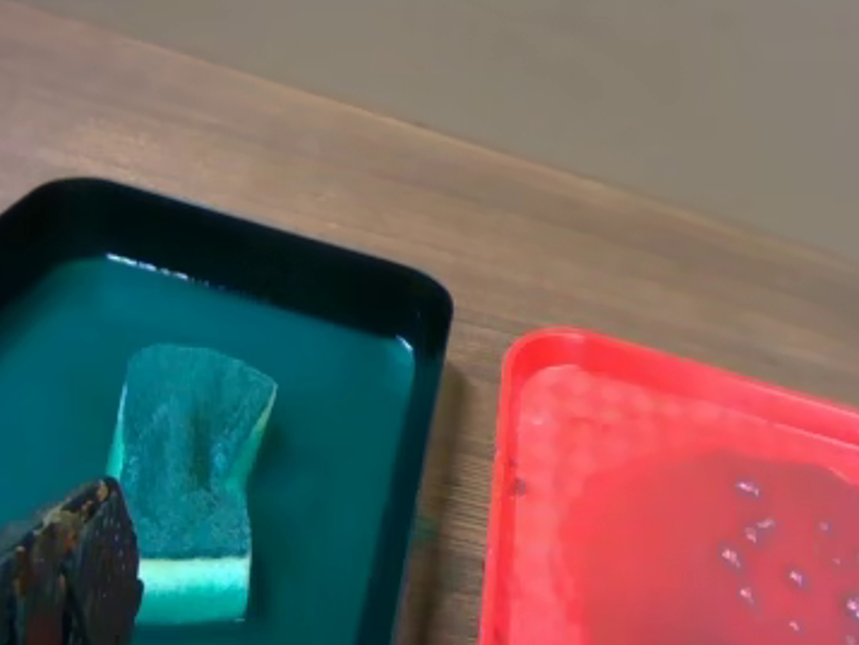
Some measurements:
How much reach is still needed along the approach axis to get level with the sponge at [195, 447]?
13.4 centimetres
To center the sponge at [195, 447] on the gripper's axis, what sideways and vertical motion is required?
left: 11.1 centimetres; down: 10.5 centimetres
